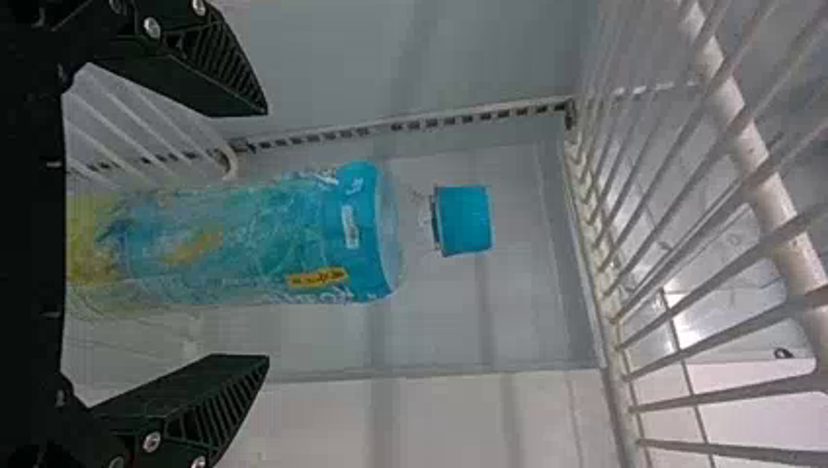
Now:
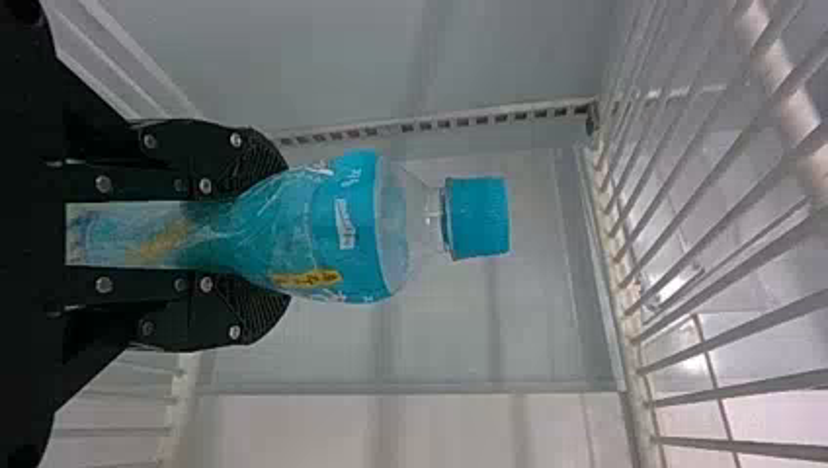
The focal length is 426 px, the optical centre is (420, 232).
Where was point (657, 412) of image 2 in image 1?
[634, 383]
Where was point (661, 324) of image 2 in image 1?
[635, 301]
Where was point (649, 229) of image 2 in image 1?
[622, 213]
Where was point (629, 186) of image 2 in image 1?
[604, 174]
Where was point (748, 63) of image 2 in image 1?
[690, 62]
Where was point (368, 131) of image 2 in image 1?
[359, 131]
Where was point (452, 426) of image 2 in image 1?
[445, 405]
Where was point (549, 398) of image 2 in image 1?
[536, 376]
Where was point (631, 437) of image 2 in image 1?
[611, 408]
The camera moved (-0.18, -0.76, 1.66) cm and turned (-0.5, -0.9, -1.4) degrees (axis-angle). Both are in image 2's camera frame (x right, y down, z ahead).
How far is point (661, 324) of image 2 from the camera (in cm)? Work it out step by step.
In image 1: (635, 301)
Lens distortion: small
Without the rotation = (635, 301) rotated by (0.5, 0.9, 1.4) degrees = (641, 303)
Disparity in y = 303 - 324 = -21 px
Pixels from centre = 303 - 232 = 71 px
Depth = (focal length × move down - pixels from centre × move ahead) / disparity = (426 × (-0.76) - 71 × 1.66) / (-21) = (-323.76 - 117.86) / (-21) = -441.62 / (-21) = 21.0 cm
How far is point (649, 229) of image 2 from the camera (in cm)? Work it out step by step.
In image 1: (622, 213)
Lens distortion: small
Without the rotation = (622, 213) rotated by (0.5, 0.9, 1.4) degrees = (631, 214)
Disparity in x = 631 - 649 = -18 px
Pixels from centre = 631 - 420 = 211 px
Depth = (focal length × move right - pixels from centre × move ahead) / disparity = (426 × (-0.18) - 211 × 1.66) / (-18) = (-76.68 - 350.26) / (-18) = -426.94 / (-18) = 23.7 cm
